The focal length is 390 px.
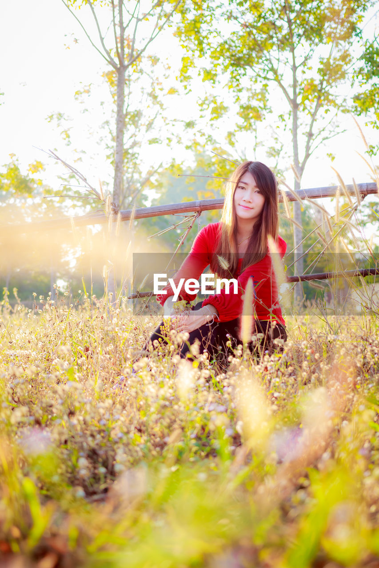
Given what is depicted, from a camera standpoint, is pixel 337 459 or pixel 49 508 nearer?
pixel 49 508

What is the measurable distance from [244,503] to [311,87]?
10.2 meters

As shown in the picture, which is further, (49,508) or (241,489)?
(241,489)

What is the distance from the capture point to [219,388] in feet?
6.58

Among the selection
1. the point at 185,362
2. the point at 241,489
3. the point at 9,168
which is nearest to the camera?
the point at 241,489

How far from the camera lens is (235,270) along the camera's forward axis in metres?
3.33

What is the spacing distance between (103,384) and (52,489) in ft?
3.28

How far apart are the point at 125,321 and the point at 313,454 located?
205cm

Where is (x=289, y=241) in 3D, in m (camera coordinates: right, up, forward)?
(6.82, 2.88, 26.61)

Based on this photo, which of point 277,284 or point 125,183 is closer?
point 277,284

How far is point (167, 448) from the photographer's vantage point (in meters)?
1.37

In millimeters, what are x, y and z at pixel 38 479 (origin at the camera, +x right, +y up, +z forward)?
(-497, -645, 1288)

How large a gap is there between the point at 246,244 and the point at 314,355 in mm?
1307

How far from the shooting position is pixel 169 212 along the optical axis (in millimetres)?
3809

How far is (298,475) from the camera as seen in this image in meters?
1.30

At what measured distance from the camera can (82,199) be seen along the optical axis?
47.3ft

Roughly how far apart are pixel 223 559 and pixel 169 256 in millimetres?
21698

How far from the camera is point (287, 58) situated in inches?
372

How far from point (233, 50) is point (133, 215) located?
781 centimetres

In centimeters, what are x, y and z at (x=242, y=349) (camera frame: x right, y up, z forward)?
(39, -47, 284)

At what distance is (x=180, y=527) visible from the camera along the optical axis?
87cm

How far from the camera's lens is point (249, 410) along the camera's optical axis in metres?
1.57

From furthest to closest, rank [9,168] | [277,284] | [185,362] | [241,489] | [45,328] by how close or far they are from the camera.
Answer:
[9,168] > [45,328] > [277,284] > [185,362] > [241,489]
